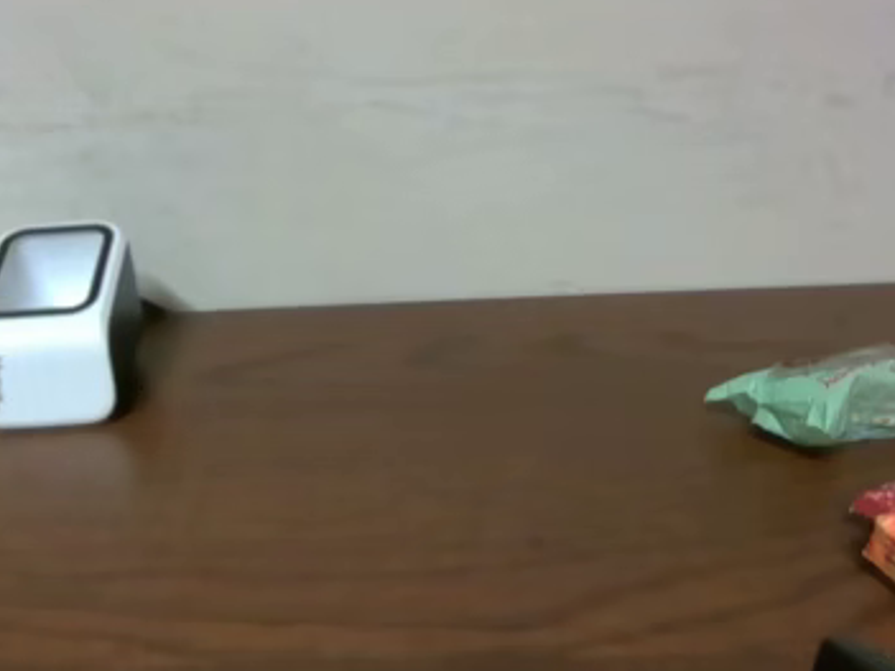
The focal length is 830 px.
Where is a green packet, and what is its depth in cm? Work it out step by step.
Position in the image: (875, 391)
Opposite edges: (862, 351), (873, 437)
Span in pixels = sqrt((873 - 862)^2 + (437 - 351)^2) = 87 px
Real span ≈ 4.4 cm
Depth = focal length * real span / span in pixels = 830 * 4.4 / 87 = 42.0 cm
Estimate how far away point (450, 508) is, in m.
0.40
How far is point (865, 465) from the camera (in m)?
0.41
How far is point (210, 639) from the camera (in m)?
0.34
